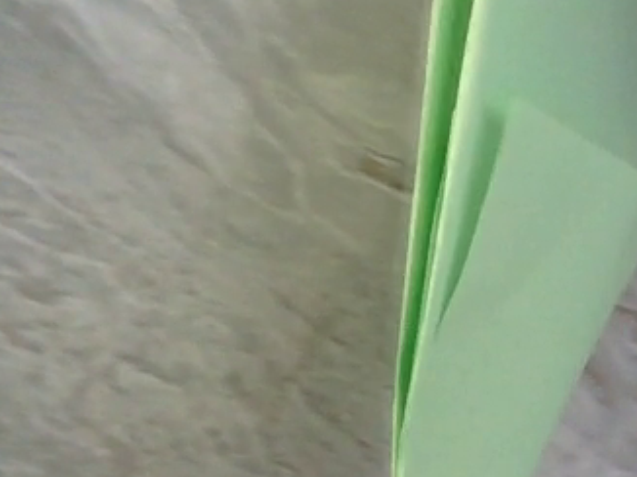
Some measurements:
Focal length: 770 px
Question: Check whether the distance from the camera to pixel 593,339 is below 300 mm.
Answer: yes

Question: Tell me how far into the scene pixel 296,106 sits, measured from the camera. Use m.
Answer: around 0.119 m

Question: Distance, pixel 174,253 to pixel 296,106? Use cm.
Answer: around 2.9 cm

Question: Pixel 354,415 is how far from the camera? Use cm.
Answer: around 13.0 cm

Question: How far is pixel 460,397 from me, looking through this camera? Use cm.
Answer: around 14.1 cm

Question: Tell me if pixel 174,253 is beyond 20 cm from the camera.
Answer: no

